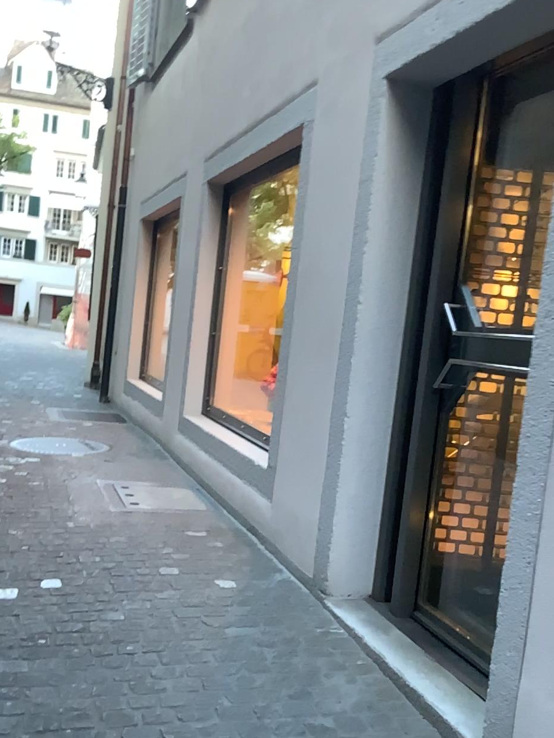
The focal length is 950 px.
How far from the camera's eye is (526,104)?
13.4ft

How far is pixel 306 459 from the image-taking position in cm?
416

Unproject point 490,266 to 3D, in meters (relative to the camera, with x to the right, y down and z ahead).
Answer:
(0.89, -0.43, 3.95)

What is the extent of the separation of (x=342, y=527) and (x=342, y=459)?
0.27 meters

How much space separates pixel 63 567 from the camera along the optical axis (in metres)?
3.96

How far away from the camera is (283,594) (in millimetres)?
3816

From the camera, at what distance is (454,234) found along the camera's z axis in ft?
11.8

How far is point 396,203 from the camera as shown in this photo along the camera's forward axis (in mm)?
3706

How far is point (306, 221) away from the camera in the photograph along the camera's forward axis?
451 cm

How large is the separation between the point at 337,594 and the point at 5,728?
155 centimetres

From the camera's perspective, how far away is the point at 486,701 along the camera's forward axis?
97.0 inches

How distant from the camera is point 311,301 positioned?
4343 millimetres

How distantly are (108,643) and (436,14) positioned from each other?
7.87 ft

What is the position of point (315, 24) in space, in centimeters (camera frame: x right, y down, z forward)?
(19, -167, 467)

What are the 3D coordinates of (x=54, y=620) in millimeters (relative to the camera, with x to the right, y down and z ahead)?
(-771, 876, 3326)

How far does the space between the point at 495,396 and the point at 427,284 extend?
1.73ft
